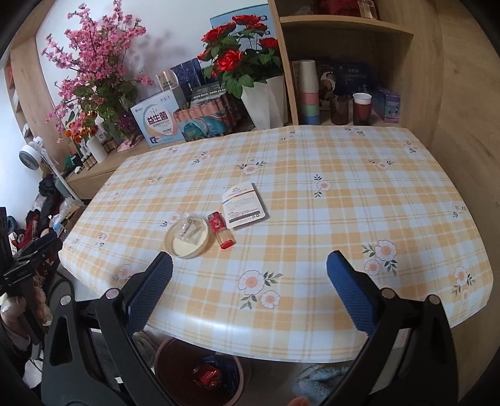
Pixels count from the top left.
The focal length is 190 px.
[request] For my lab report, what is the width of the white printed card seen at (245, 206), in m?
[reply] 0.071 m
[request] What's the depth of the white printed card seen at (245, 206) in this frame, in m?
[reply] 0.356 m
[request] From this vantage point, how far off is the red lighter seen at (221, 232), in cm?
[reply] 33.7 cm
